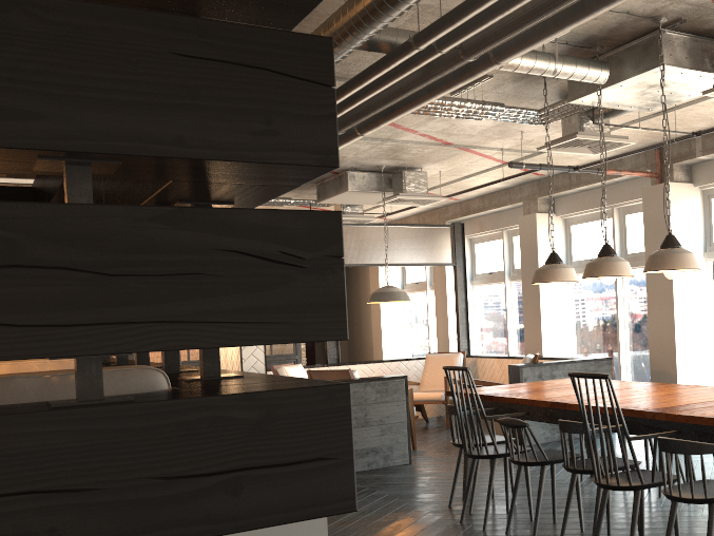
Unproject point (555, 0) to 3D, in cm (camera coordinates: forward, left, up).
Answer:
(390, -86, 119)

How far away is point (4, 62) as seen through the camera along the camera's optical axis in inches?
74.1

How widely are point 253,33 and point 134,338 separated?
2.23ft

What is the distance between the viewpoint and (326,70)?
2.09m

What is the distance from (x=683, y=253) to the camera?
4924 mm

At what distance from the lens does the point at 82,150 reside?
1.91 meters

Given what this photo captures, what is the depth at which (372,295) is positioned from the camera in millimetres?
10212

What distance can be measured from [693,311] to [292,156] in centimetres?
775

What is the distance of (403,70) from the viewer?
16.8ft

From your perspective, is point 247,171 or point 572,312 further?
point 572,312

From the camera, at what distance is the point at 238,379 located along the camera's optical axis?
252 centimetres

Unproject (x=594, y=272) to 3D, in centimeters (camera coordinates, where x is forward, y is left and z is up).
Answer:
(557, -150, -2)

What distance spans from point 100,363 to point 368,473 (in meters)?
6.24

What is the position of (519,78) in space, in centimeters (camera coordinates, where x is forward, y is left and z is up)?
(660, -119, 142)

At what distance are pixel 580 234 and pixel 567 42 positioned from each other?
598cm

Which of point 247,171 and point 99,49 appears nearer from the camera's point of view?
point 99,49

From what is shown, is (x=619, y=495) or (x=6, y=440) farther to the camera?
(x=619, y=495)

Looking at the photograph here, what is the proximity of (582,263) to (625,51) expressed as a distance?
592cm

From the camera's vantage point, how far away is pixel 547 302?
11458mm

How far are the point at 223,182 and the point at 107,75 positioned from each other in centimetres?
41

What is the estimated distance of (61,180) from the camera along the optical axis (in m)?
4.81

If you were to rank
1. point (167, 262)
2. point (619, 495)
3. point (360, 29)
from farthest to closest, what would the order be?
1. point (619, 495)
2. point (360, 29)
3. point (167, 262)

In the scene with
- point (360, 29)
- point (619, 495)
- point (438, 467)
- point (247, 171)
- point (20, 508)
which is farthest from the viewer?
point (438, 467)
